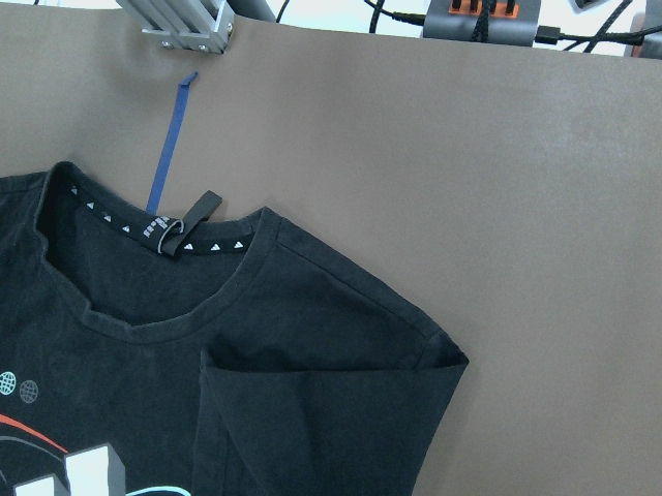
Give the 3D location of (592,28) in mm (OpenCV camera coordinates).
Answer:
(215, -180, 394)

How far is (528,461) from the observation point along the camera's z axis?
11.36 inches

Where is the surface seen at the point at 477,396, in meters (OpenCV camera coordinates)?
(0.091, 0.095, 0.302)

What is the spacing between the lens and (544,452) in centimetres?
28.7

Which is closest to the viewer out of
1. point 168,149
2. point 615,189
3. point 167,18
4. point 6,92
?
point 615,189

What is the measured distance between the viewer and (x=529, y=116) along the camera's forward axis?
0.320 meters

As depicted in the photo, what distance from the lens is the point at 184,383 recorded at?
1.122 feet

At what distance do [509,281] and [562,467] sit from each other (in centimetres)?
11.4

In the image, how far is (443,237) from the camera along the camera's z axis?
1.052ft

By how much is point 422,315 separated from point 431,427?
6.9 cm

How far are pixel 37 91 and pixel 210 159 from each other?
0.183 metres

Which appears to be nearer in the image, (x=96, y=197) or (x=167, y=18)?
(x=167, y=18)

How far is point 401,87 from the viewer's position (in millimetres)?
342

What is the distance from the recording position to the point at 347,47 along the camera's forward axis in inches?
14.00

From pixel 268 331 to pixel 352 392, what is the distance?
0.071 metres

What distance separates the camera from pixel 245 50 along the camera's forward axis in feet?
1.227

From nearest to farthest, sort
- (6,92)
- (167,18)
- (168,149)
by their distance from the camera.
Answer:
(167,18)
(168,149)
(6,92)

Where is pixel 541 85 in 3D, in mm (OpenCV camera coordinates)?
(140, -108, 321)

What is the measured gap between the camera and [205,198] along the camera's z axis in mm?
363

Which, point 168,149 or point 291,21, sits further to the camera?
point 291,21

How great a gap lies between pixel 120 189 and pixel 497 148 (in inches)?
11.32

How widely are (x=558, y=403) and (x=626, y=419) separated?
3.8 cm

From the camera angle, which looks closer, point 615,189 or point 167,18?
point 615,189
